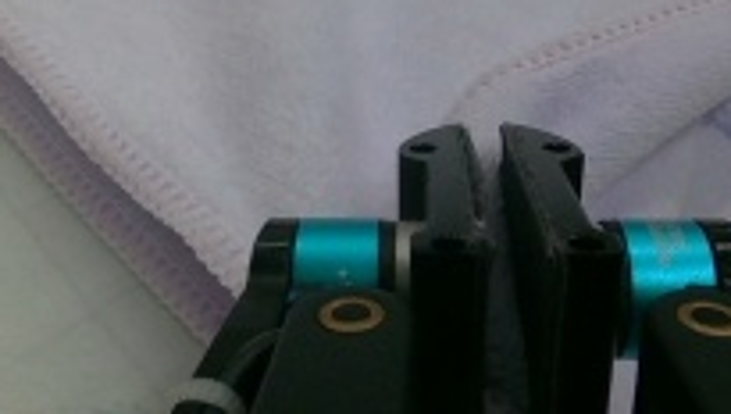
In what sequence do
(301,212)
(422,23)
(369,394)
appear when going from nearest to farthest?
(369,394) → (301,212) → (422,23)

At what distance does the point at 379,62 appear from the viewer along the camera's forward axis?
0.515 feet

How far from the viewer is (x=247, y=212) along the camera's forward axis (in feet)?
0.373

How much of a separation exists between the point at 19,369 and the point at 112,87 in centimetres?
4.5

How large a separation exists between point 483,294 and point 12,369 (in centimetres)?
7.7

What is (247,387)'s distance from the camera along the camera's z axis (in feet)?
0.236

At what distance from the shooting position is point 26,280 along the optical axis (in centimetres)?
12.8

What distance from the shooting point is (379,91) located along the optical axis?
15.0 centimetres

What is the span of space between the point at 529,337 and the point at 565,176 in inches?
0.78

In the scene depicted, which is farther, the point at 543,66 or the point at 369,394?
the point at 543,66

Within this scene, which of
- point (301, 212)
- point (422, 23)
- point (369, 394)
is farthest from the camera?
point (422, 23)

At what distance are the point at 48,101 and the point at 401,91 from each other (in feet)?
0.214

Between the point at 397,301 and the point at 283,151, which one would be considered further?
the point at 283,151

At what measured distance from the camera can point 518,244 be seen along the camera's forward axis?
9.2 cm

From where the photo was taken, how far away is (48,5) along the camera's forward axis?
0.472 feet

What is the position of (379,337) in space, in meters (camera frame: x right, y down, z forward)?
(0.001, 0.011, 0.069)

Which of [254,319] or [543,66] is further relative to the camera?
[543,66]

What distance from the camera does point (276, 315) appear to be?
0.080m

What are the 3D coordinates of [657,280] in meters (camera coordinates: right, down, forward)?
(0.030, 0.008, 0.079)

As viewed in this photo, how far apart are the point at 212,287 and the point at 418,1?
9.3 cm

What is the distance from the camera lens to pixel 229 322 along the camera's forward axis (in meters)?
0.077

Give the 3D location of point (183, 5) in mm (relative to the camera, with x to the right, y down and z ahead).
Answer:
(-37, -41, 157)

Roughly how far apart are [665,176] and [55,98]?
11.2cm
